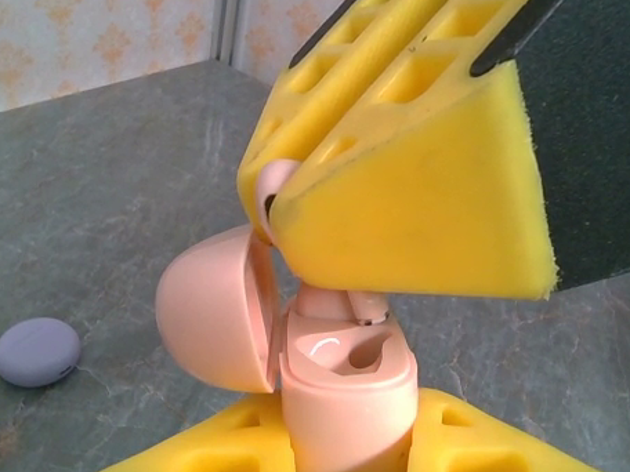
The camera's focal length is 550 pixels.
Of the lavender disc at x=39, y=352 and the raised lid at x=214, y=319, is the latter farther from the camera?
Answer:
no
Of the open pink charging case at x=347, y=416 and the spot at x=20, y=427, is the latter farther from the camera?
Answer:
yes
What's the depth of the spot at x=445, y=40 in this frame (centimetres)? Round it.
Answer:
approximately 8 cm
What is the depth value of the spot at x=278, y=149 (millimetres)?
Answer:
approximately 92 mm
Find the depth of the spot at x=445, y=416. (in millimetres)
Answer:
approximately 79 mm
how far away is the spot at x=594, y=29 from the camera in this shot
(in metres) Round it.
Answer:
approximately 0.06 m
